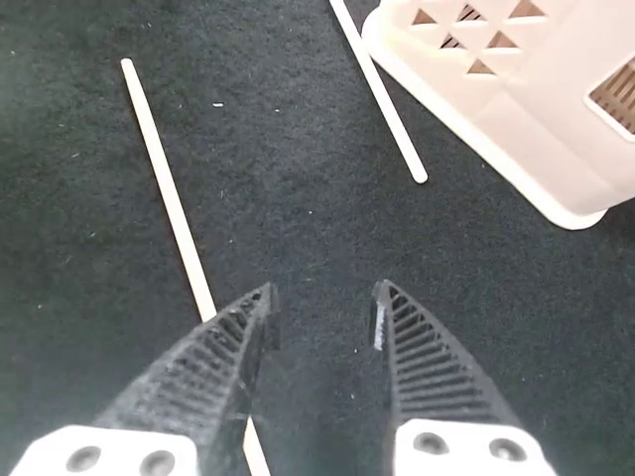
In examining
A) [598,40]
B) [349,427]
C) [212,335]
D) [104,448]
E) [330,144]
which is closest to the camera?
[104,448]

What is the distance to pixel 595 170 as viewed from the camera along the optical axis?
0.577 feet

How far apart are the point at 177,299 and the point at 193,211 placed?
0.115ft

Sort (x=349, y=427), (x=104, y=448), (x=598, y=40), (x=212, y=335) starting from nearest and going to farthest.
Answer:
(x=104, y=448) < (x=212, y=335) < (x=598, y=40) < (x=349, y=427)

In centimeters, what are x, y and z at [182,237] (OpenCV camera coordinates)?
(-5.0, 0.2, 17.5)

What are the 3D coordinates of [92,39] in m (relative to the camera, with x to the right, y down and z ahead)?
(-0.094, -0.083, 0.193)

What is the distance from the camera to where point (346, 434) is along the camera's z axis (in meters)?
0.164

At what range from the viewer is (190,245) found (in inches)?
6.87

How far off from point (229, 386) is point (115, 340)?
0.086m

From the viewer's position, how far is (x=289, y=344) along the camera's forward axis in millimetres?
170

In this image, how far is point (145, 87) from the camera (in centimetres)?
19.1

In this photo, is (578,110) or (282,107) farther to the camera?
(282,107)

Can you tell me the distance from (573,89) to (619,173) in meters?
0.038

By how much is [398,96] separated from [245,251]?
0.101 meters

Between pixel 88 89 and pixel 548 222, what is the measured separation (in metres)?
0.205

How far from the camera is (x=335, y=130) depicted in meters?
0.198

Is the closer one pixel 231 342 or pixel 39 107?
pixel 231 342

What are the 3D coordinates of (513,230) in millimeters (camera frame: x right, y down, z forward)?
(88, -1, 197)

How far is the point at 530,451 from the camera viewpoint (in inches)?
3.02

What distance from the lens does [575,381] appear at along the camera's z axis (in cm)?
18.2

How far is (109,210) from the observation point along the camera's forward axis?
174 mm
